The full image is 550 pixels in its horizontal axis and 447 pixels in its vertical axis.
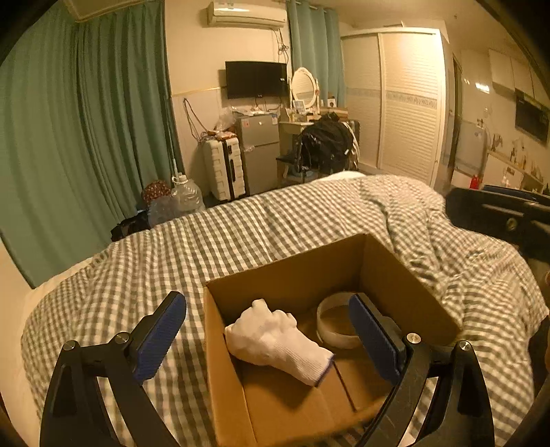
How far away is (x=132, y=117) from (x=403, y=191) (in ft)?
7.383

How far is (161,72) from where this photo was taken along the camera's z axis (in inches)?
55.56

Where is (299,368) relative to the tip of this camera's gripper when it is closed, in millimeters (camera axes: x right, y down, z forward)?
(35, 104, 57)

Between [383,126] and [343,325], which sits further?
[383,126]

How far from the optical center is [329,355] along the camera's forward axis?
201 millimetres

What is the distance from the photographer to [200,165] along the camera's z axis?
2091 mm

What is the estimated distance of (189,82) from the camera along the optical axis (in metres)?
1.589

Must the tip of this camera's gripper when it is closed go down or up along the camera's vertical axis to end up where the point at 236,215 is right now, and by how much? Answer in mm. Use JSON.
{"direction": "up", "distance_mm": 84}

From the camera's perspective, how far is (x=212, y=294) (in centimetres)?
24.1

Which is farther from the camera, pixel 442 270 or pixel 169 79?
pixel 169 79

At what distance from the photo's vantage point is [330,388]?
0.637ft

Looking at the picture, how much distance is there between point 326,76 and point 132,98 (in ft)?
7.636

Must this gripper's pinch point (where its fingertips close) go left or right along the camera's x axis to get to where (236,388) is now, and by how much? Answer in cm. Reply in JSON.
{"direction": "left", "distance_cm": 3.2}

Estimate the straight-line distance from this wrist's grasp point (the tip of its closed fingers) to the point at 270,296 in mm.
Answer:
139

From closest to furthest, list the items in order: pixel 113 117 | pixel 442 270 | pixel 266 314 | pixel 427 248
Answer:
pixel 266 314 < pixel 442 270 < pixel 427 248 < pixel 113 117

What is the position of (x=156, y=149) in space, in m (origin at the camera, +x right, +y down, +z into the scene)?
(-1.141, -0.894, 1.854)

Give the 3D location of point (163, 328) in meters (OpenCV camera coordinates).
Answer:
(-0.048, 0.043, 0.084)

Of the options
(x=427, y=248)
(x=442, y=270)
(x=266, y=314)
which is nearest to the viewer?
(x=266, y=314)

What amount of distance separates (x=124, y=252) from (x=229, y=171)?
161.5 centimetres

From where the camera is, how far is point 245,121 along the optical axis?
1.729 metres

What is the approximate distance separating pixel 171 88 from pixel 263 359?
226.6 centimetres

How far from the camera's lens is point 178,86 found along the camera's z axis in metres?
1.573

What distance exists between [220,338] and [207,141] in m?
1.906

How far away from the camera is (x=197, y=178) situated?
2.143 m

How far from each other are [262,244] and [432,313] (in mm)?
334

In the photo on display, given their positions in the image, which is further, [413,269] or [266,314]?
[413,269]

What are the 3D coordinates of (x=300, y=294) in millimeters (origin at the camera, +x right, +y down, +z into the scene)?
(45, 79, 276)
